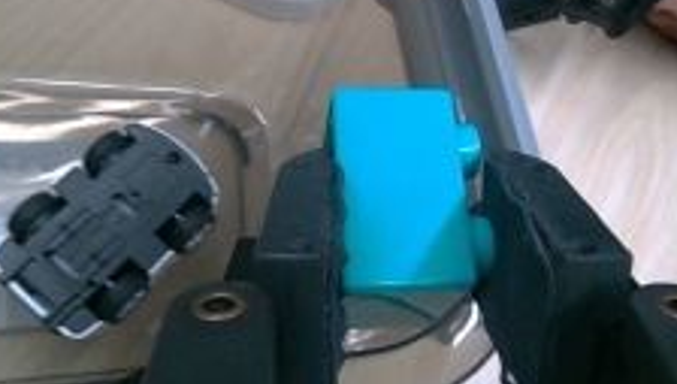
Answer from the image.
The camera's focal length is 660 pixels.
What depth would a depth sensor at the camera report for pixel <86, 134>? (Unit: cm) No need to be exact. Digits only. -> 26
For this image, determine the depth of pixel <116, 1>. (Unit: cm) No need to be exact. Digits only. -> 29
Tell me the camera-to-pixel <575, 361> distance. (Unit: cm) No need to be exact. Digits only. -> 8
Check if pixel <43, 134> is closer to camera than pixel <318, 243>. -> no
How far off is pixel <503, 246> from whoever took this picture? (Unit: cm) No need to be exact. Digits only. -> 9
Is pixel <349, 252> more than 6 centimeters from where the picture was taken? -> yes
